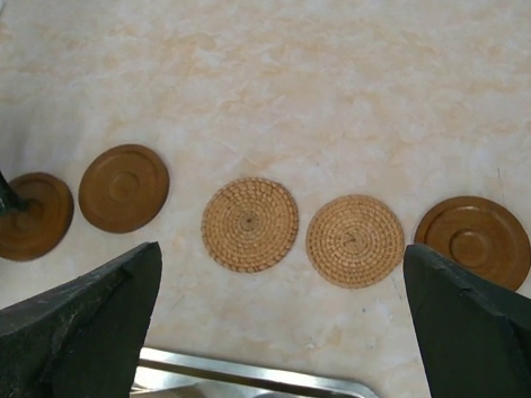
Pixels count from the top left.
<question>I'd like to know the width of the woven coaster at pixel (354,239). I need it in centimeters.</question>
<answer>About 9.8 cm, judging by the image.</answer>
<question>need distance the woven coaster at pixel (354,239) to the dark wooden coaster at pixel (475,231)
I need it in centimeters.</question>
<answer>About 11.9 cm.</answer>
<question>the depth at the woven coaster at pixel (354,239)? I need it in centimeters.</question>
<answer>45.4 cm or so.</answer>
